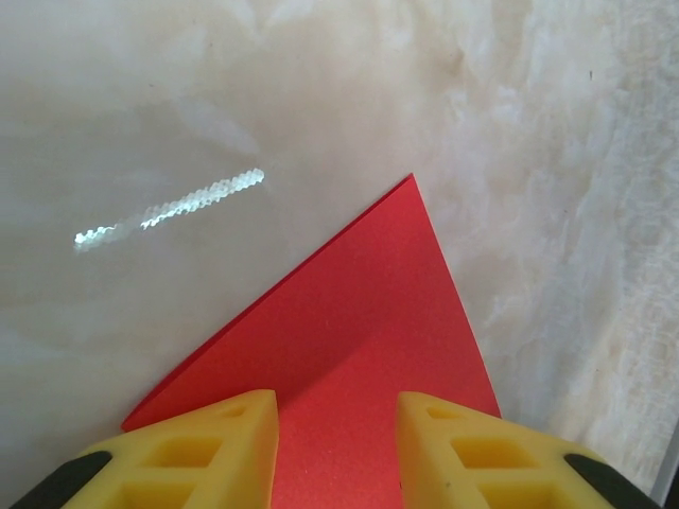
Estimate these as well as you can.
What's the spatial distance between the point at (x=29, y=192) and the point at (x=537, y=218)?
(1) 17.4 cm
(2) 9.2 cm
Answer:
(1)
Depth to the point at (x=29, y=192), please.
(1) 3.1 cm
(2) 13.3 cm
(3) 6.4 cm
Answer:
(3)
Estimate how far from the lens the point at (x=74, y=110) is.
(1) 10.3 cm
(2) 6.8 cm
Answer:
(2)
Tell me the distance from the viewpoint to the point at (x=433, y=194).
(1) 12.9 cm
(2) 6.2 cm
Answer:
(1)
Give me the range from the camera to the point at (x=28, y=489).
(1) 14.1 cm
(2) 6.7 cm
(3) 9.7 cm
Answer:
(2)
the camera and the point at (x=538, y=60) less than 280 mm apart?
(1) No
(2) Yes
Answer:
(2)
